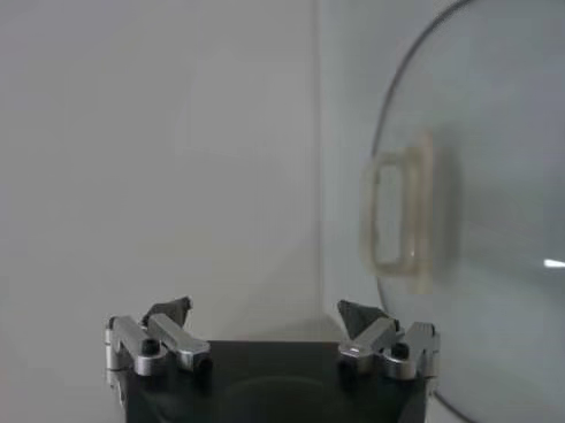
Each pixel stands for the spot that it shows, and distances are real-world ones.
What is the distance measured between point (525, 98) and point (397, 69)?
0.506 feet

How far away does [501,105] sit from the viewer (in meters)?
0.260

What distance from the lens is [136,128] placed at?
0.595 metres

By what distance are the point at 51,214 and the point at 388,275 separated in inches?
20.52

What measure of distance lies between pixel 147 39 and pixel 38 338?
523 millimetres

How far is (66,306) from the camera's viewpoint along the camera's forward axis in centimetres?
59.4

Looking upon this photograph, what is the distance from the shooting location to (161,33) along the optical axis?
0.594 m

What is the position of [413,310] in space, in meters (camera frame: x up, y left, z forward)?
(-0.096, -0.125, 0.375)

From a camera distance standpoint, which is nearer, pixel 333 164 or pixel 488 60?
pixel 488 60

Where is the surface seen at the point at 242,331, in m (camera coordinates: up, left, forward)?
(-0.201, 0.068, 0.627)

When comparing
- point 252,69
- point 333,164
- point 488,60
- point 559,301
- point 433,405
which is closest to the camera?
point 559,301

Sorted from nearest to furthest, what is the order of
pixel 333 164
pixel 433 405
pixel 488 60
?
1. pixel 488 60
2. pixel 433 405
3. pixel 333 164

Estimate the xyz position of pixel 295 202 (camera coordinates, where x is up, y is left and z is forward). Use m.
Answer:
(0.014, -0.019, 0.627)

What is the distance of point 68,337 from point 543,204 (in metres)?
0.660

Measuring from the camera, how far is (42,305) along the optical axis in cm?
59.0

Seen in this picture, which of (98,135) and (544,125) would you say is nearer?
(544,125)

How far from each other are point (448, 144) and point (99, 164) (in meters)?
0.509

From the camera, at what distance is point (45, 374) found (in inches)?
23.44

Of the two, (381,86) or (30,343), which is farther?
(30,343)

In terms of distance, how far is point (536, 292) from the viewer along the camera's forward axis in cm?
24.1

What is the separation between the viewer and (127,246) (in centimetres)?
60.1

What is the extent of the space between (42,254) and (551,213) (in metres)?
0.657

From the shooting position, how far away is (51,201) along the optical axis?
0.584 meters
